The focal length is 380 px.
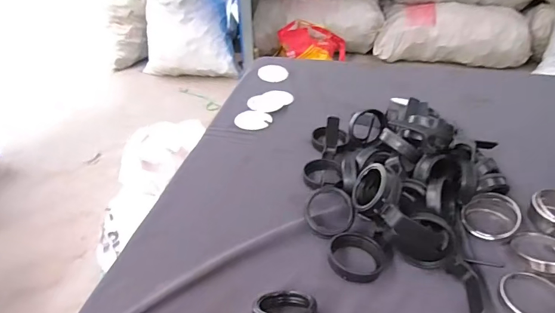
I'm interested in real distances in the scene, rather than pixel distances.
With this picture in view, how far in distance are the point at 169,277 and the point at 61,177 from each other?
118.3 centimetres

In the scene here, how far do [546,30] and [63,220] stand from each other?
2.519 metres

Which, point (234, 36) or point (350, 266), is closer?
point (350, 266)

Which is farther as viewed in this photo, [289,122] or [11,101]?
[11,101]

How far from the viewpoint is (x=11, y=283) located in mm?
1126

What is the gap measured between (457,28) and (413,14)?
269 mm

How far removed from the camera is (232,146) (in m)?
0.728

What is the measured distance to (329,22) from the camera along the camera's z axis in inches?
90.03

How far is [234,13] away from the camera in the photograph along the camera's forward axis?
244.3cm

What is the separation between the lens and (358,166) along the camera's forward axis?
1.842ft

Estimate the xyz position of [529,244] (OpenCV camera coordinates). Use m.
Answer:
(0.339, 0.117, 0.510)

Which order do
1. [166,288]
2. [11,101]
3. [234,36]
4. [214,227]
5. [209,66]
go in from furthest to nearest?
[234,36]
[209,66]
[11,101]
[214,227]
[166,288]

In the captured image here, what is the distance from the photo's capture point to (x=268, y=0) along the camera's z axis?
247.0 centimetres

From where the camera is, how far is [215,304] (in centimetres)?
44.7

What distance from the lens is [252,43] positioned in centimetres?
201.9

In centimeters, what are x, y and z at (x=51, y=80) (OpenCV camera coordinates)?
(-103.2, -34.5, 173.4)

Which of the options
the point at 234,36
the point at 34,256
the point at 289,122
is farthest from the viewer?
the point at 234,36

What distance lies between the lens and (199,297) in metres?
0.458

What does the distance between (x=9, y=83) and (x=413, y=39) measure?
1.987 m

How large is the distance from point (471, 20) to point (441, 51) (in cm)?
22.2

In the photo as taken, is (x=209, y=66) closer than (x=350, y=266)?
No

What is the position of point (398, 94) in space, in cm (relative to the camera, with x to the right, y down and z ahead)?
(27.4, -14.0, 86.1)

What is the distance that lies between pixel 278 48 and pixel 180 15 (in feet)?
2.124
